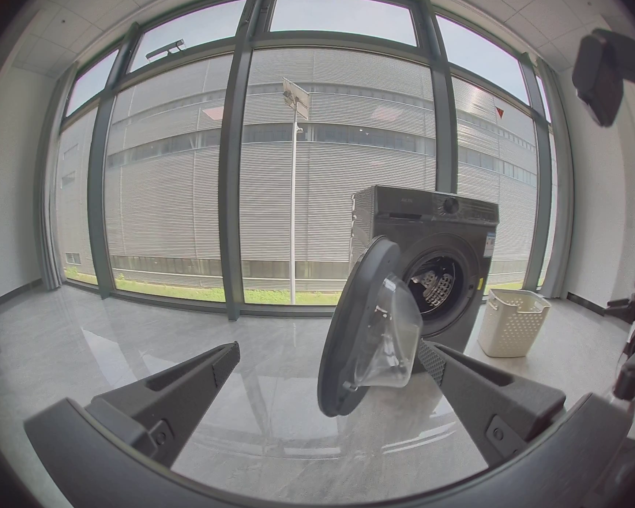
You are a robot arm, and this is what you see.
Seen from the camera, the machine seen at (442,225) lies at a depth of 58.9 cm.
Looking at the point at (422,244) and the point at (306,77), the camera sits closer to the point at (422,244).
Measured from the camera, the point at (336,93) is 102.9 cm away.
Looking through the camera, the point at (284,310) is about 131.0 cm away.
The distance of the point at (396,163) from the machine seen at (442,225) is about 76.6 cm.
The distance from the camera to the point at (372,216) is 59.3 cm.
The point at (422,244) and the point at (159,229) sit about 168.8 cm from each other.
